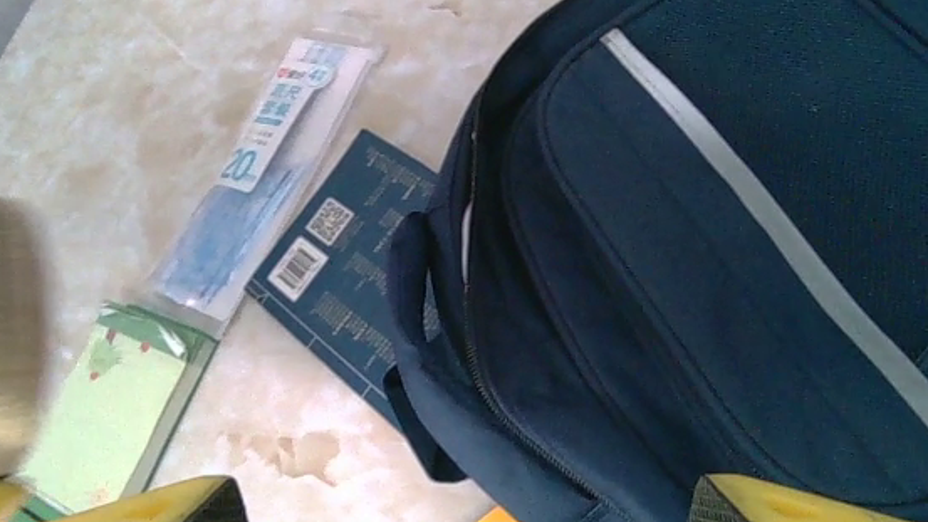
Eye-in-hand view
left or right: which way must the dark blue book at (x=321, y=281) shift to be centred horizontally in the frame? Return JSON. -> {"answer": "right"}
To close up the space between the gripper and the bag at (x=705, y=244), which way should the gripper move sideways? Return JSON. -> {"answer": "right"}
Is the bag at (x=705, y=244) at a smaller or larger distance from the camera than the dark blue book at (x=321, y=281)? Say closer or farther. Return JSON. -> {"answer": "closer"}
